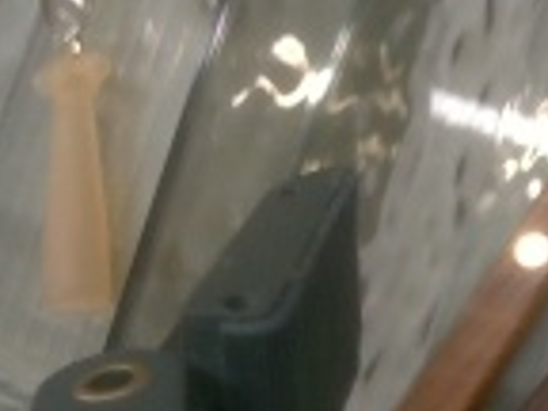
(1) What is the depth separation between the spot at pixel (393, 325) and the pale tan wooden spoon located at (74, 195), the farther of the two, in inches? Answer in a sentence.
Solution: Depth-wise, the pale tan wooden spoon located at (74, 195) exceeds the spot at pixel (393, 325) by 3.2 in.
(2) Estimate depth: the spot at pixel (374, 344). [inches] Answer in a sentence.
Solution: From the lens, the spot at pixel (374, 344) is about 7.1 in away.
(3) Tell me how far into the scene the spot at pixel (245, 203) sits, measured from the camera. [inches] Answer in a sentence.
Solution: The camera is separated from the spot at pixel (245, 203) by 7.0 in.
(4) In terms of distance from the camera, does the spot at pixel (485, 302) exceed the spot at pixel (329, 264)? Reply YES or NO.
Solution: YES
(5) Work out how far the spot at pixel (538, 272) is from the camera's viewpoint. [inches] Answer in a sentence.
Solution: Measured from the camera, the spot at pixel (538, 272) is 7.2 in away.
